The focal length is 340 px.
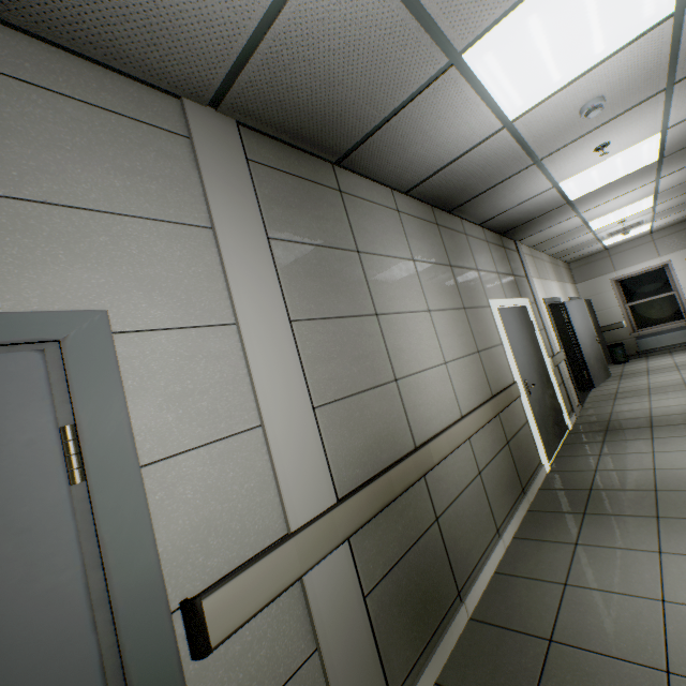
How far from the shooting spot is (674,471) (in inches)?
131

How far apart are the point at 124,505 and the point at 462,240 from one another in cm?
422

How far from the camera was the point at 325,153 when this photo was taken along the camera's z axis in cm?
243

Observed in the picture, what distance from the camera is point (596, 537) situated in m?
2.69

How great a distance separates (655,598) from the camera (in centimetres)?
201

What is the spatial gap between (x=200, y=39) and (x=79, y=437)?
1.67 metres

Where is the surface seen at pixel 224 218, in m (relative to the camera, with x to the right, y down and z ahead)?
(-0.59, -0.62, 1.70)

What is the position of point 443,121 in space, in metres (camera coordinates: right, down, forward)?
(0.71, -1.58, 2.44)

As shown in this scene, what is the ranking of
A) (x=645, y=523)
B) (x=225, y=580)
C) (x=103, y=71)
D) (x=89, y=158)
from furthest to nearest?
(x=645, y=523) → (x=103, y=71) → (x=89, y=158) → (x=225, y=580)

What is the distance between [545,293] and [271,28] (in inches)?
278

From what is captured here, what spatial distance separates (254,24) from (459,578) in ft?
10.8

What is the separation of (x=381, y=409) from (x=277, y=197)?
4.80 ft

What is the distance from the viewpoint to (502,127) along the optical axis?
2.72m

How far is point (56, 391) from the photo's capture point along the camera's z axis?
108cm

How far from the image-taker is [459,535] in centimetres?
247

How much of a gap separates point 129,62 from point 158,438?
1603mm

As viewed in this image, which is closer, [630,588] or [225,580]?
[225,580]

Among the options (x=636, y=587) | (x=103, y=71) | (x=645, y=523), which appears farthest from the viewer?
(x=645, y=523)

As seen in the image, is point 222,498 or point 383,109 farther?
point 383,109

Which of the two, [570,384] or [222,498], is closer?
[222,498]

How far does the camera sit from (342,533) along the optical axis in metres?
1.67

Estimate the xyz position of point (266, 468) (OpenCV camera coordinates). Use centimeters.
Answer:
(-34, 56, 153)

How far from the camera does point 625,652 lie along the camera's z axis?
1755mm
